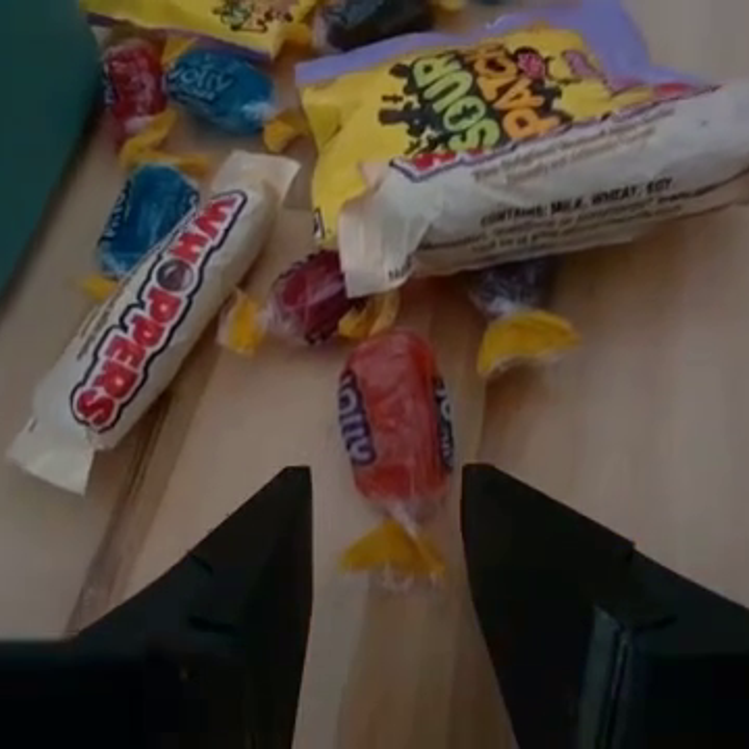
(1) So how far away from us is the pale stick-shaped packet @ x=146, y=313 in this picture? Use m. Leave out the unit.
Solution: 0.131
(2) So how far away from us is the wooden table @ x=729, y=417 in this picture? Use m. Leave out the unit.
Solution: 0.114
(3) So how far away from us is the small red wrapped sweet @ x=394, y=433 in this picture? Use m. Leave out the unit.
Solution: 0.116
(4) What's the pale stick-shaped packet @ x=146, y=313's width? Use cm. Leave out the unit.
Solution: 1.9
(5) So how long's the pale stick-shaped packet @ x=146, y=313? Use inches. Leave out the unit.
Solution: 3.2
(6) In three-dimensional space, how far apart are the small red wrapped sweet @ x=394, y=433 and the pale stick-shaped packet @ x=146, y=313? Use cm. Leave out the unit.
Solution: 5.4
